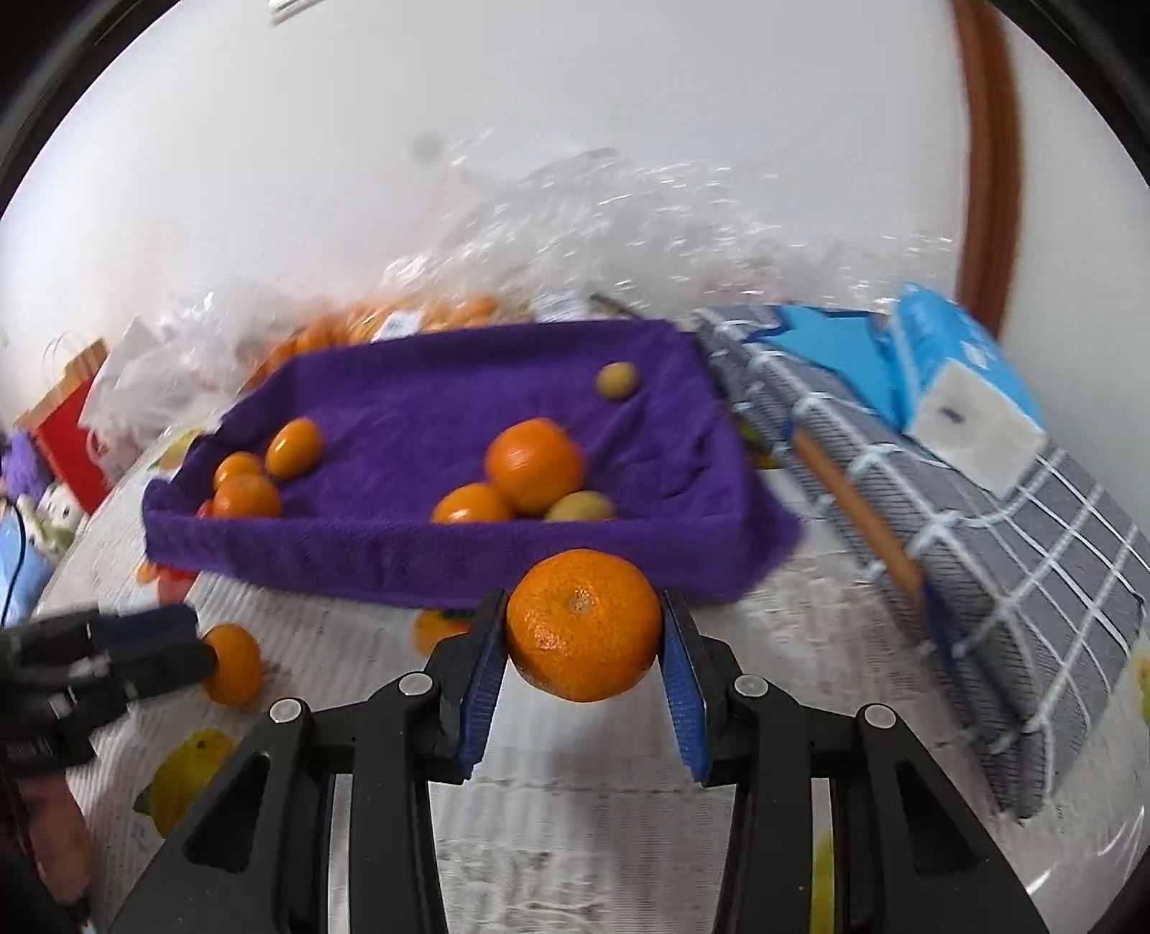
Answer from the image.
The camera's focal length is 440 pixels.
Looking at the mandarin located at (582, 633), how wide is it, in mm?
38
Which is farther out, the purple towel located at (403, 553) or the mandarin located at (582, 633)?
purple towel
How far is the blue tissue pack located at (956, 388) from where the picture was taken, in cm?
16.2
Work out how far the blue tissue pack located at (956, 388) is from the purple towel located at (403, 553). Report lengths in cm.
26.9
